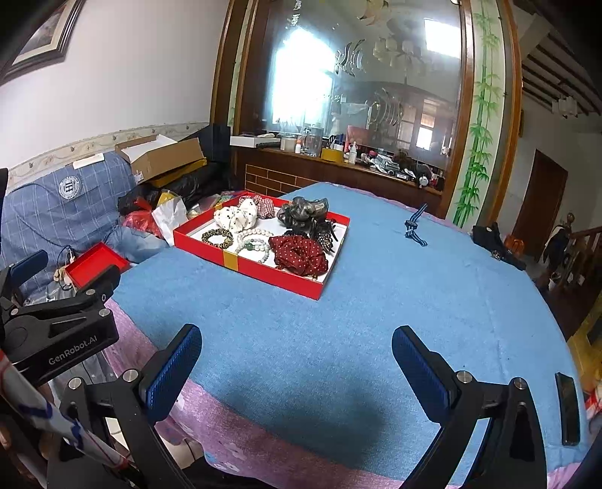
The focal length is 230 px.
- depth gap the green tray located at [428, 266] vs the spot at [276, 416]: Not found.
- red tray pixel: [278, 276]
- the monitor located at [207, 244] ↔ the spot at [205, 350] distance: Not in this picture.
